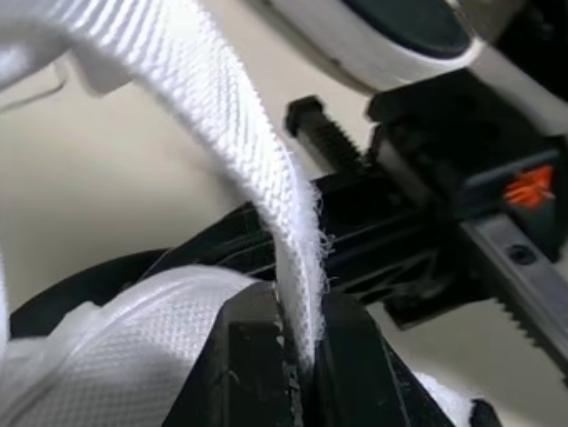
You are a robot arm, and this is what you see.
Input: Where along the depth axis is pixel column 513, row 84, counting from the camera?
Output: 164 mm.
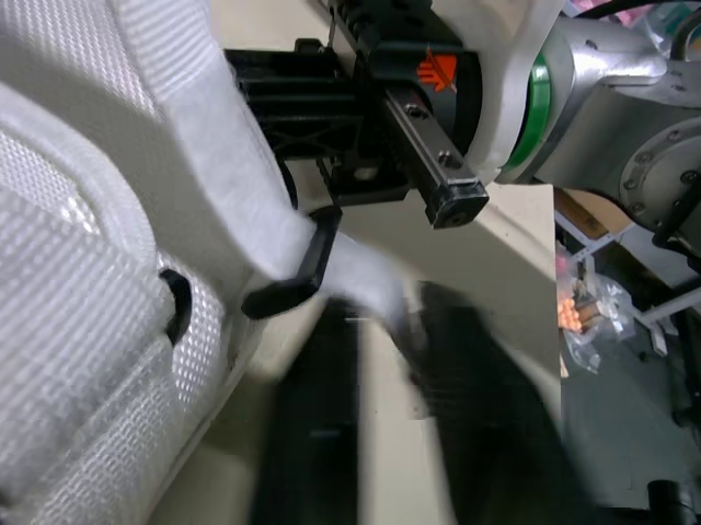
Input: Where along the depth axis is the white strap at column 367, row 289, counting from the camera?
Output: 82 mm.
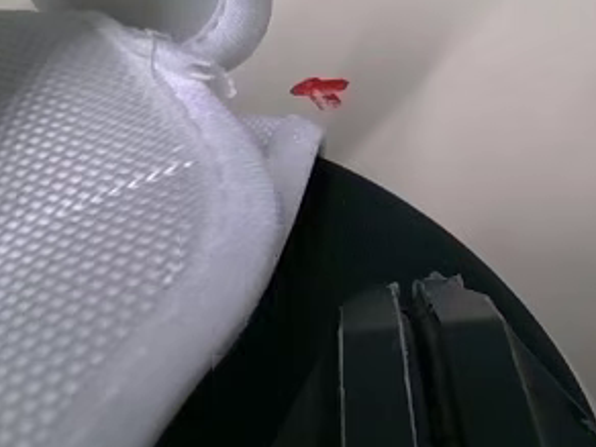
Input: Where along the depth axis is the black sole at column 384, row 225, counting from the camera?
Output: 104 mm.
